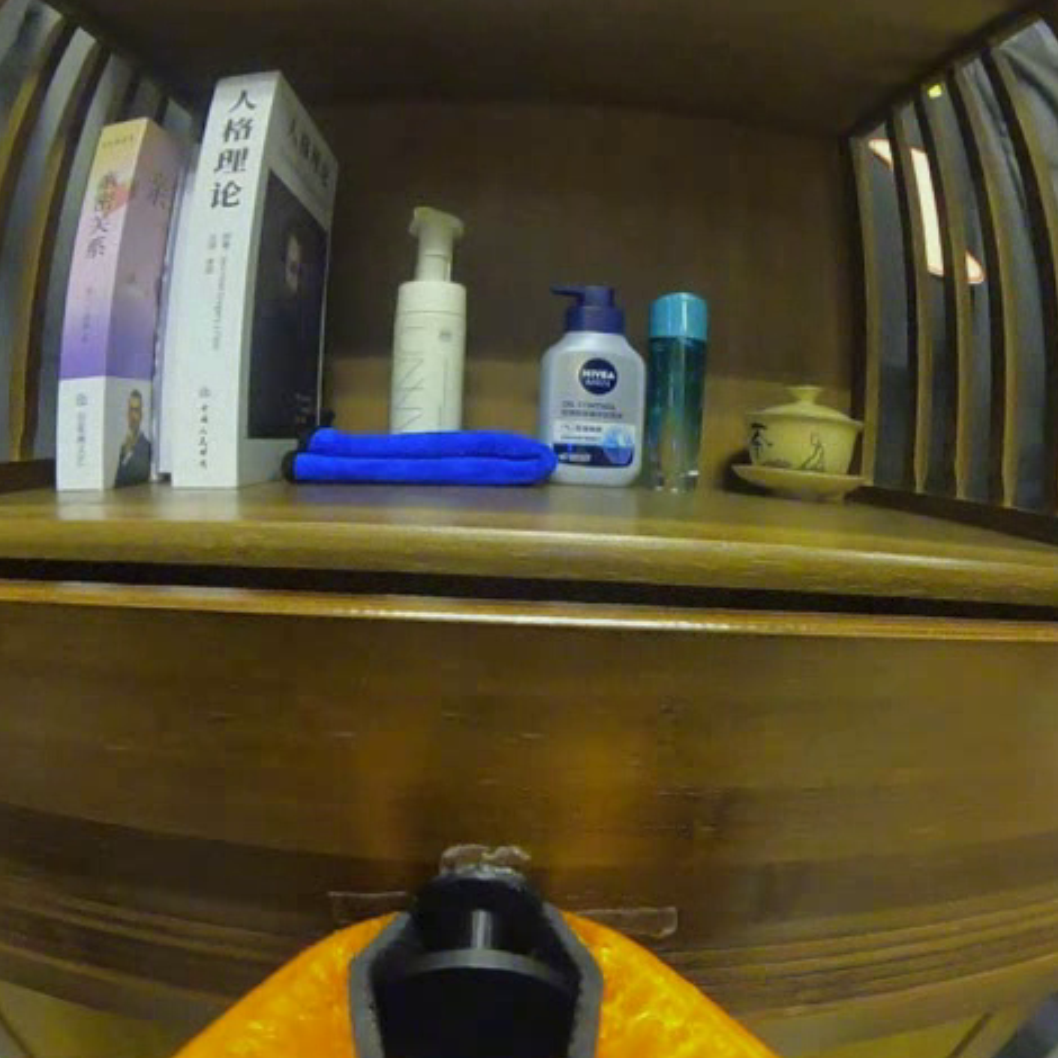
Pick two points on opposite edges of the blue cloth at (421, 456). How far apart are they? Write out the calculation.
Physical size ~ 13.4 cm
Opposite edges: (293, 455), (554, 459)
Size in pixels = sqrt((554 - 293)**2 + (459 - 455)**2) = 261 px
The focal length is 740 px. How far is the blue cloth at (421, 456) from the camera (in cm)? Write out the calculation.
Distance = focal length * physical size / size in pixels = 740 * 13.4 / 261 = 38.0 cm
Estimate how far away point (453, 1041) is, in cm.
10.7
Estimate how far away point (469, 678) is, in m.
0.137
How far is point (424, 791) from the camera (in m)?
0.144
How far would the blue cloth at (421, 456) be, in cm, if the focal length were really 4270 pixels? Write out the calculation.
Distance = focal length * physical size / size in pixels = 4270 * 13.4 / 261 = 219.2 cm
